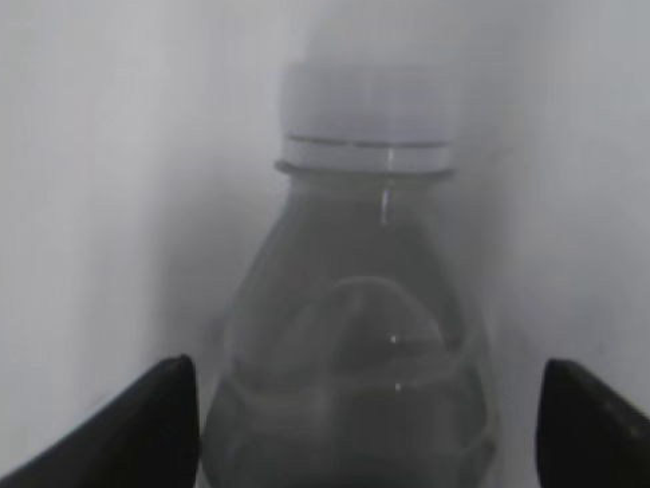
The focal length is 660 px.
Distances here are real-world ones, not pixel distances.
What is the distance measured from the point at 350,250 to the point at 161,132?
0.163 feet

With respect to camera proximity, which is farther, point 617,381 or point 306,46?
point 617,381

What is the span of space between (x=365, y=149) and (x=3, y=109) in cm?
7.8

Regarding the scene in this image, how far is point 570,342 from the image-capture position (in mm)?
160

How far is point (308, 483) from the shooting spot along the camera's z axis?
0.507ft

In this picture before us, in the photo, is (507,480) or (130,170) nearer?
(130,170)

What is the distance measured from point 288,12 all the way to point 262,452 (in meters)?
0.10

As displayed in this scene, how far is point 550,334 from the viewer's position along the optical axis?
160mm

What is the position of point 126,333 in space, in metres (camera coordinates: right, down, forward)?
(-0.047, 0.021, 0.158)

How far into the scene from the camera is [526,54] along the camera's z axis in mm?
143

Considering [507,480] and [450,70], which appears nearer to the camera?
[450,70]

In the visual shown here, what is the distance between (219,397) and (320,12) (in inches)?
3.60

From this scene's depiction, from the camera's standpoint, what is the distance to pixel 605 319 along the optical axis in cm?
15.9

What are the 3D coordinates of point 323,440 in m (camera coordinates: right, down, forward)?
(0.000, 0.045, 0.154)

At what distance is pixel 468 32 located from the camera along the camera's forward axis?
142mm

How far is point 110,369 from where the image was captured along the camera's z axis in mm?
161

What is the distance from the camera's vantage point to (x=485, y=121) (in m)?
0.15

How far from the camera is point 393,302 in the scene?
15.4 cm

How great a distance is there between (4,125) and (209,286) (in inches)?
2.20

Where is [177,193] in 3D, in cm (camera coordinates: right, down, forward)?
(-3.3, -1.1, 15.0)
